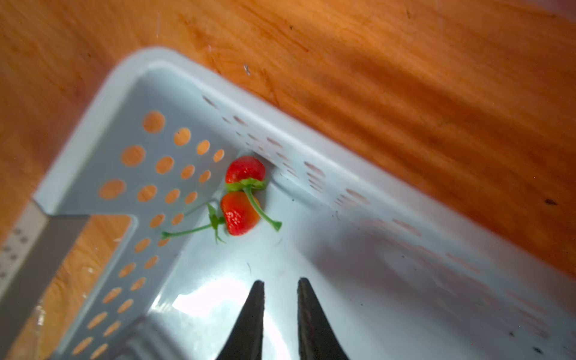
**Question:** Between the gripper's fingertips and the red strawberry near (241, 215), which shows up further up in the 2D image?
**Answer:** the red strawberry near (241, 215)

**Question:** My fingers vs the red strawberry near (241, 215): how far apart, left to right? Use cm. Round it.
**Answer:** left: 3 centimetres

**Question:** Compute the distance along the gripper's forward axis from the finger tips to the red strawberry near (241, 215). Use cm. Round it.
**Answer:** 4 centimetres

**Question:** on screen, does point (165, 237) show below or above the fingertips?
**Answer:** above

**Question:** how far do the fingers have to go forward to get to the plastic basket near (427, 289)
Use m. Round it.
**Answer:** 0.01 metres

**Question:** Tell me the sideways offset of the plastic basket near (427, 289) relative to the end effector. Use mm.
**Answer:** right: 78 millimetres

